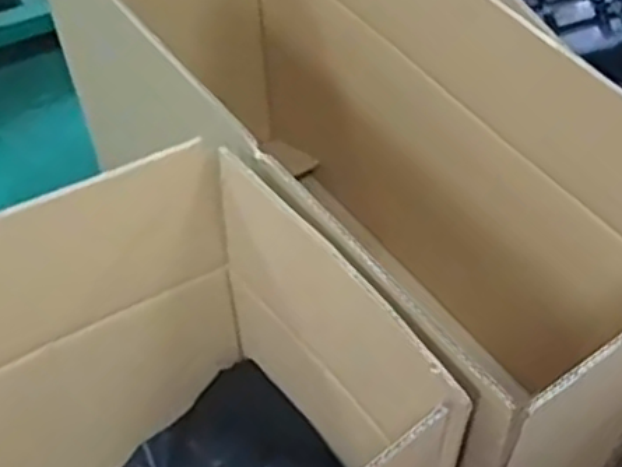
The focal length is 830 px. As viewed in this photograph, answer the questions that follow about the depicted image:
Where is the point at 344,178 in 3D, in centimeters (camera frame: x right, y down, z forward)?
(5.4, -8.4, 126.4)

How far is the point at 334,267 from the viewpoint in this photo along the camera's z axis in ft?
1.99

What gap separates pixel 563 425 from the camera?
2.800 feet

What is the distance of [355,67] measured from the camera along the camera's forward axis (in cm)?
109.3

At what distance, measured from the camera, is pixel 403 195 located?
1146mm

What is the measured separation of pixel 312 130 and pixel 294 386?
54.4 cm

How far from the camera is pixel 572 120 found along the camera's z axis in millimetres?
768

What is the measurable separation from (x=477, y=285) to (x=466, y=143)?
0.733 feet

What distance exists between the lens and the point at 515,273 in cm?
101.3

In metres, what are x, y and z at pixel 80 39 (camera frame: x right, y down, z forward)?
(-0.285, -0.244, 1.089)

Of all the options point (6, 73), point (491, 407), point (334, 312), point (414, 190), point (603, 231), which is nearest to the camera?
point (491, 407)

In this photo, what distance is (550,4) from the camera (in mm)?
922

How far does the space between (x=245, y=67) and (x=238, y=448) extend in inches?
24.45

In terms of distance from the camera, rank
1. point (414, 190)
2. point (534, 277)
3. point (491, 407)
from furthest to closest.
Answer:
point (414, 190)
point (534, 277)
point (491, 407)

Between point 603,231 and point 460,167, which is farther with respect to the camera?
point 460,167

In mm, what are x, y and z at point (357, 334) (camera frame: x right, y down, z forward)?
(36, 76, 625)

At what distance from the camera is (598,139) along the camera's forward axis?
74.8cm

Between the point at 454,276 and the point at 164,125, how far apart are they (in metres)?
0.44

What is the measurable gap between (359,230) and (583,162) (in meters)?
0.57

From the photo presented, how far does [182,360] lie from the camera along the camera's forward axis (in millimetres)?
863

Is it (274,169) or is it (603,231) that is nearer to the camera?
(274,169)

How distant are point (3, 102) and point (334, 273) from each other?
3.539 feet

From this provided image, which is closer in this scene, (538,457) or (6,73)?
(538,457)
